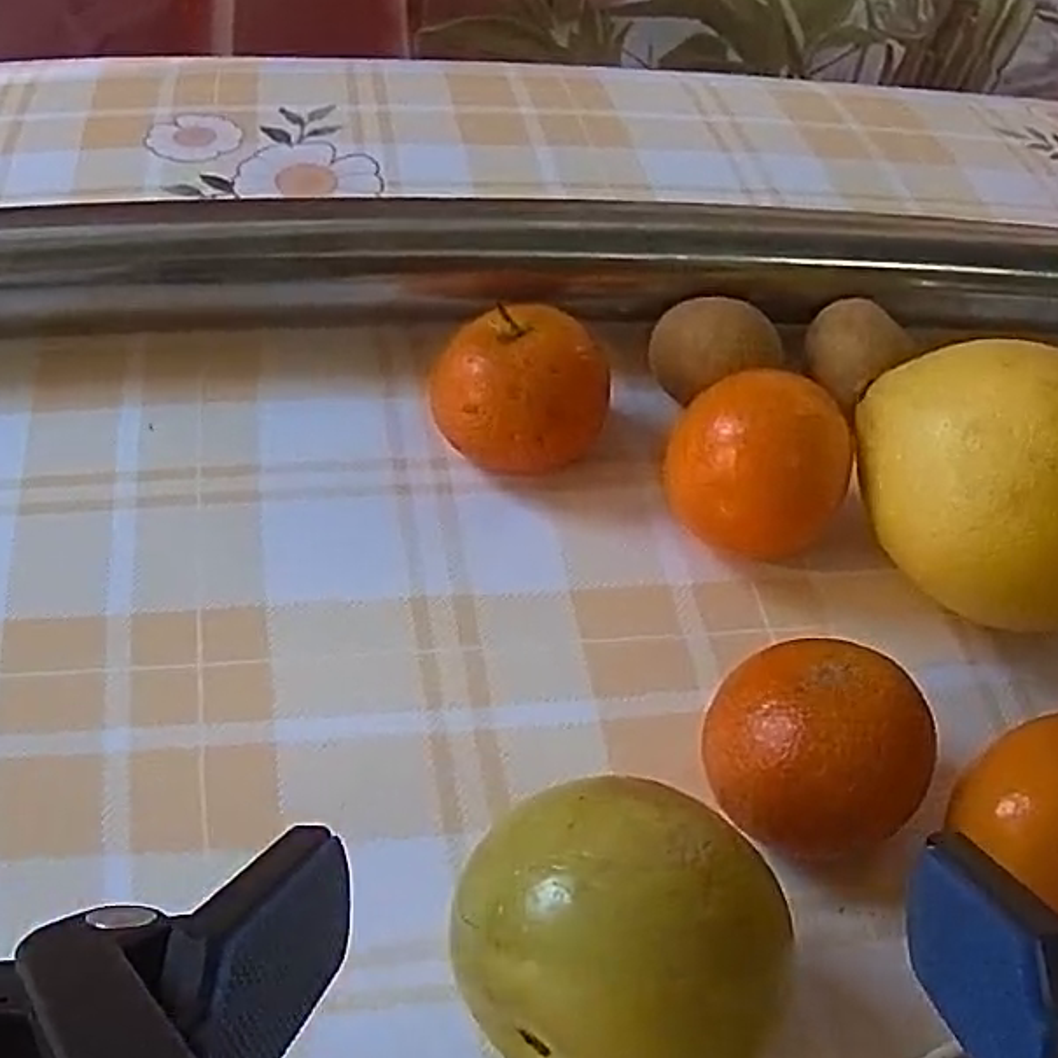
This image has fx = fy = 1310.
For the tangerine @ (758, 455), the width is 34 mm.
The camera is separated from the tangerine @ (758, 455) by 236 mm.
